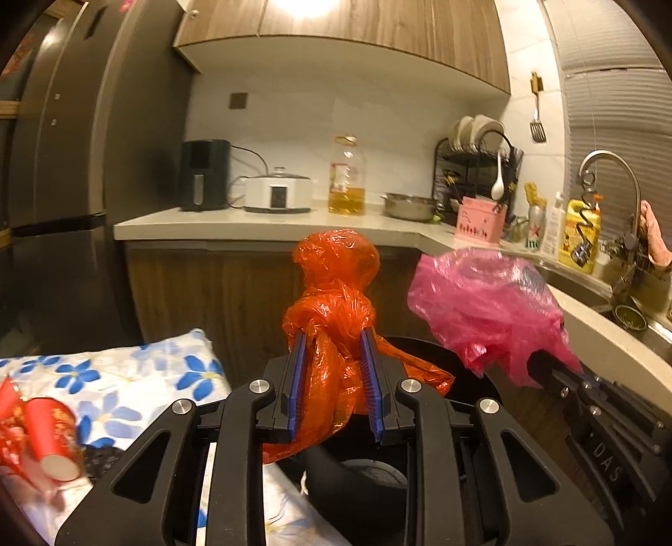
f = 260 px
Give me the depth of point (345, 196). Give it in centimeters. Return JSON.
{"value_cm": 101.8}
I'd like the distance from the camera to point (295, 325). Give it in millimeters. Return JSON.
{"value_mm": 117}
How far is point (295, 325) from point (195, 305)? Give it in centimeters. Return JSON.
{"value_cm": 76.1}
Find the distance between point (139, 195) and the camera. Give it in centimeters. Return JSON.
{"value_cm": 72.7}
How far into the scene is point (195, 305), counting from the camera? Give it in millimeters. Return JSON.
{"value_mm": 742}
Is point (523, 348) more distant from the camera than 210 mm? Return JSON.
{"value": false}
